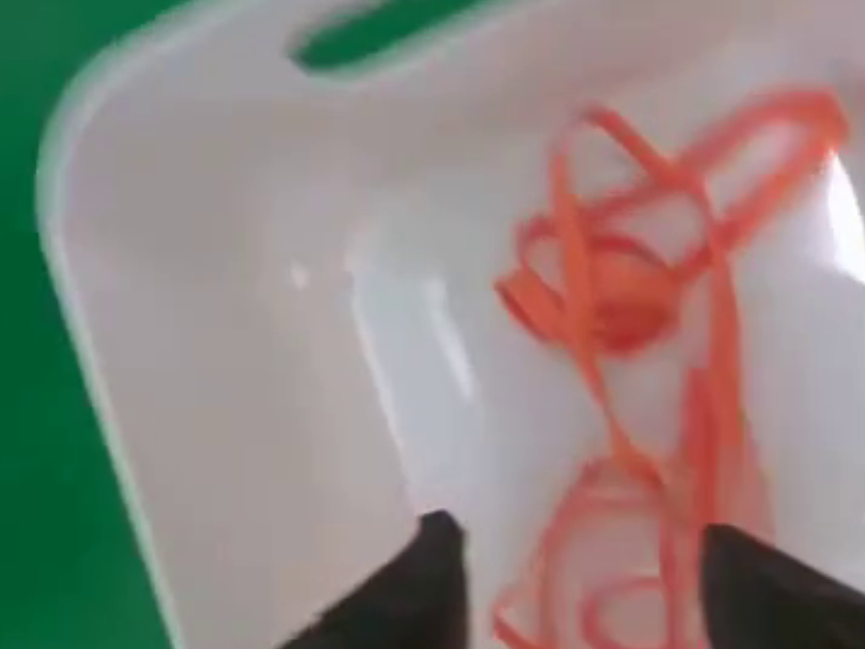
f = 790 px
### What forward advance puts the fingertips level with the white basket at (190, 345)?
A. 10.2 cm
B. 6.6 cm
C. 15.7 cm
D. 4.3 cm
D

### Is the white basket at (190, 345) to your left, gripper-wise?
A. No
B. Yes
B

